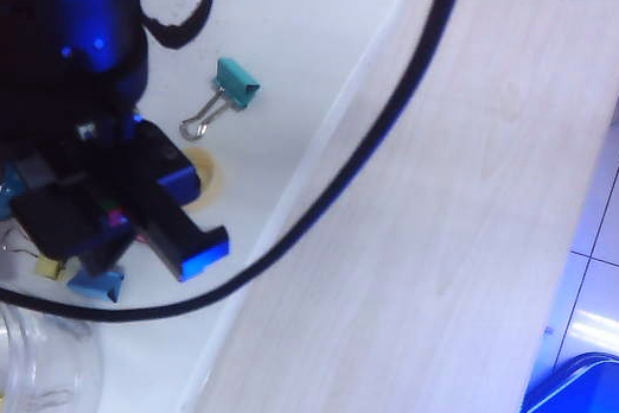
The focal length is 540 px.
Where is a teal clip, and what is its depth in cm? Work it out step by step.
Pixel: (235, 83)
Opposite edges: (202, 135), (242, 68)
Apparent span = sqrt((242 - 202)^2 + (135 - 68)^2) = 78 px
True span: about 4.3 cm
Distance = focal length * true span / apparent span = 540 * 4.3 / 78 = 29.8 cm
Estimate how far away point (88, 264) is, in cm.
23.5
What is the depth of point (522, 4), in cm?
34.7
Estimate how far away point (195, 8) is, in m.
0.328
